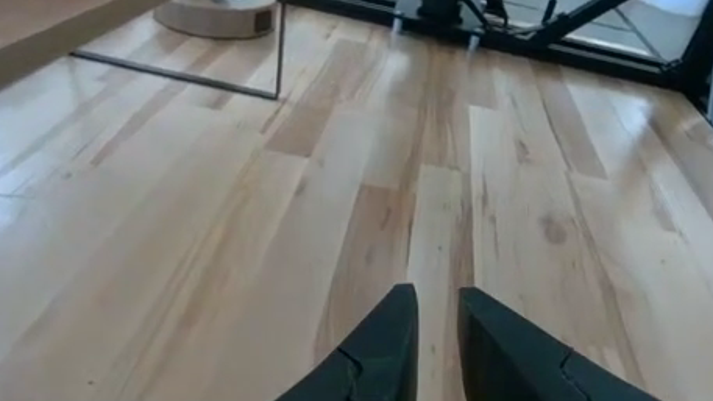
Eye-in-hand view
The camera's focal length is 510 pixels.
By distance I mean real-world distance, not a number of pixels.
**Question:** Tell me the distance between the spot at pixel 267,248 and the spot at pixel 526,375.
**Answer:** I'd say 245 millimeters.

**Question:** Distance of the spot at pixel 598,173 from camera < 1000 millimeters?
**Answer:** yes

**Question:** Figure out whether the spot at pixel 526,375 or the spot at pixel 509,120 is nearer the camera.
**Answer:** The spot at pixel 526,375 is nearer.

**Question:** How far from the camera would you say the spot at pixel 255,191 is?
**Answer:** Maybe 341 millimeters.

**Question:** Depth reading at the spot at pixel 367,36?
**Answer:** Close to 588 millimeters.

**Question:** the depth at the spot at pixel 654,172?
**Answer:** I'd say 450 millimeters.

